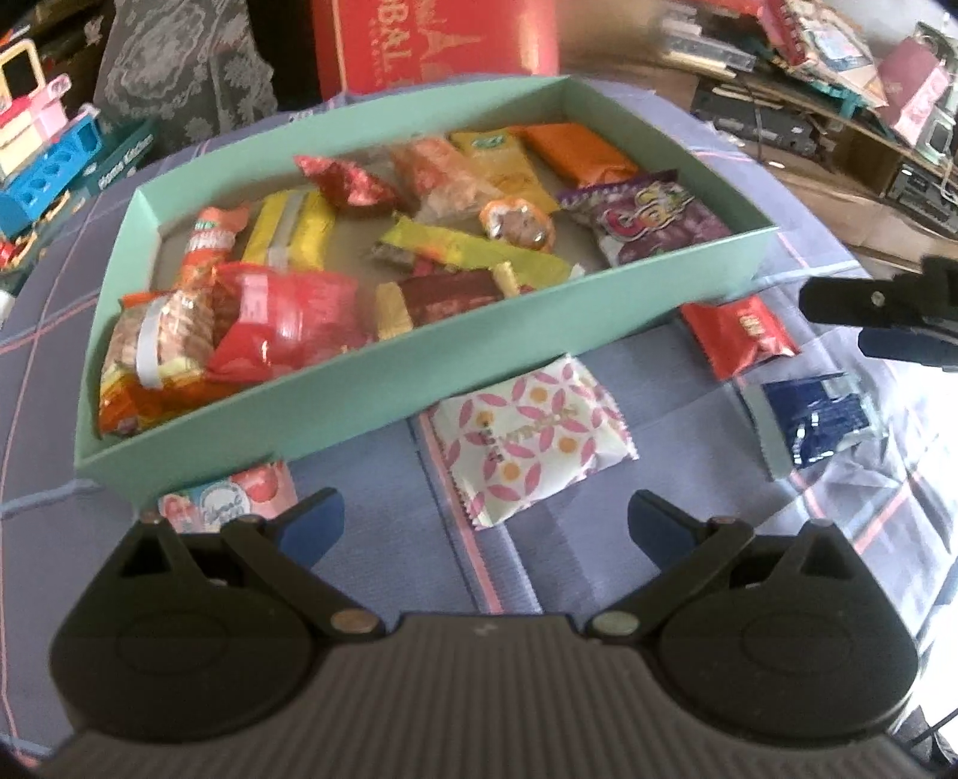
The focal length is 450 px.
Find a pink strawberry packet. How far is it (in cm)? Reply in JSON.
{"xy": [520, 439], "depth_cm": 18.9}
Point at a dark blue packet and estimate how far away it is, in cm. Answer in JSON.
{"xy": [806, 420], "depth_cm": 19.0}
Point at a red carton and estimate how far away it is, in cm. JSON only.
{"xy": [370, 44], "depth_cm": 45.9}
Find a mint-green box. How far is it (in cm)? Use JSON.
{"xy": [297, 414], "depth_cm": 16.6}
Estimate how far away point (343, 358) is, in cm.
15.3
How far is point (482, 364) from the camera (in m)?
0.19
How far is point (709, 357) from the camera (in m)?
0.21
